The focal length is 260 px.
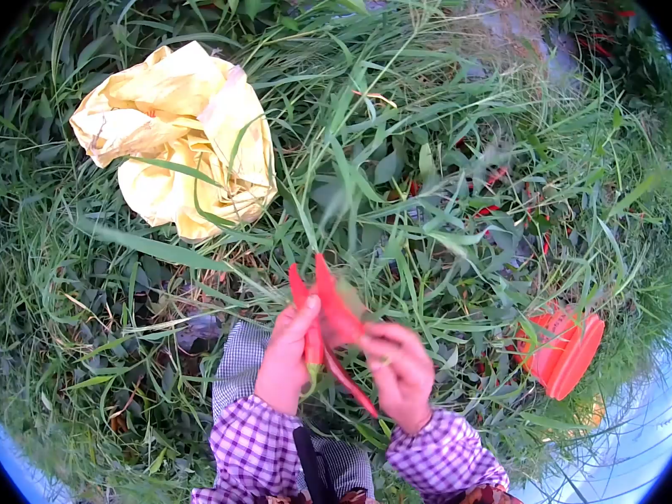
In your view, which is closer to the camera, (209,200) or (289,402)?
(289,402)

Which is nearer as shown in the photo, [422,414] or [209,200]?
[422,414]

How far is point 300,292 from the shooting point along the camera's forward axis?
31.7cm

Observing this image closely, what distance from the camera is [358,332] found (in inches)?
10.18

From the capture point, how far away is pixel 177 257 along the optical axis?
203mm

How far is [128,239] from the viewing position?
182 millimetres

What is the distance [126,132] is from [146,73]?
73 millimetres

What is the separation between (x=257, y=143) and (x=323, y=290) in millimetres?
233

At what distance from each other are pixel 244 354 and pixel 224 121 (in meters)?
0.372

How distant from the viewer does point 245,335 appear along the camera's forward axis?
43.6 centimetres

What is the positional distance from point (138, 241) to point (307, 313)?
7.59 inches

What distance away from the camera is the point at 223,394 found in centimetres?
35.1

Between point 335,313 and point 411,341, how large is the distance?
89mm

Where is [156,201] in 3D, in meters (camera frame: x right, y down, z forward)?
(-0.299, -0.084, 0.346)

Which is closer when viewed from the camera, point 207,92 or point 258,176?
point 207,92

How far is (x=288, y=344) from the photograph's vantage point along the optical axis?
27.2 centimetres

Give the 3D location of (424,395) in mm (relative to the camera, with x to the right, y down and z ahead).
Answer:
(96, 154, 234)

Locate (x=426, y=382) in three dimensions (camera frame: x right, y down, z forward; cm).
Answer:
(9.4, 13.5, 22.9)

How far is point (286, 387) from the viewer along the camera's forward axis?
0.257 metres

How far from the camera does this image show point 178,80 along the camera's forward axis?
0.201m

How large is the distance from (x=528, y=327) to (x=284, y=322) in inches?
16.01
